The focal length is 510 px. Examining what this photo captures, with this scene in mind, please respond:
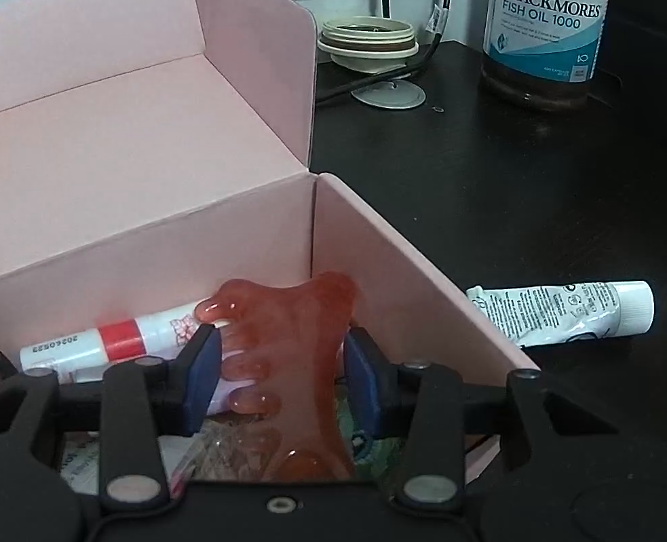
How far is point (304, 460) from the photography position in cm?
12.3

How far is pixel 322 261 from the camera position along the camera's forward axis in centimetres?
20.7

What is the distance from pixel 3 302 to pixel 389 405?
134 millimetres

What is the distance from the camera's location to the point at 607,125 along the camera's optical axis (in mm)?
370

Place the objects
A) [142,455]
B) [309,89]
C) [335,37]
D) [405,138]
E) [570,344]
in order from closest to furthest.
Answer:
1. [142,455]
2. [309,89]
3. [570,344]
4. [405,138]
5. [335,37]

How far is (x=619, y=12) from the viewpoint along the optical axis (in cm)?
35.6

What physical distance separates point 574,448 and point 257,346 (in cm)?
9.7

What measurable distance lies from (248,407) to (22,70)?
195mm

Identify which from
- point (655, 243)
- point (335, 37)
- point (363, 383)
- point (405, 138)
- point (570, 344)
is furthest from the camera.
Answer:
point (335, 37)

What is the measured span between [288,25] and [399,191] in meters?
0.133

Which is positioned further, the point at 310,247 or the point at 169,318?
the point at 310,247

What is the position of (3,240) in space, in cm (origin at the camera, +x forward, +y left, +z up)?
(15.2, 11.6, 0.8)

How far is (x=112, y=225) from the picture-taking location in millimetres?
163

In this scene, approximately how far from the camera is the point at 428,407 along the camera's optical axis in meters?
0.087

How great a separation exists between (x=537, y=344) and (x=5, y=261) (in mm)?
204

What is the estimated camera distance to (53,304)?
0.160 m

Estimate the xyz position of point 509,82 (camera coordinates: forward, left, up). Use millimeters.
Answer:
(368, -144, 146)

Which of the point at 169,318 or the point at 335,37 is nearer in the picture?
the point at 169,318

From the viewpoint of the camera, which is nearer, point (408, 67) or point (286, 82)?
point (286, 82)

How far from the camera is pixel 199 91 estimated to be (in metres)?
0.220

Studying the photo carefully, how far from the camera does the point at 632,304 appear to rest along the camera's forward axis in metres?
0.194

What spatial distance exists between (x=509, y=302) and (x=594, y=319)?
0.132ft

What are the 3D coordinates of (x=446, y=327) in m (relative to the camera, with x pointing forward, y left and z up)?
(0.152, -0.034, -0.018)
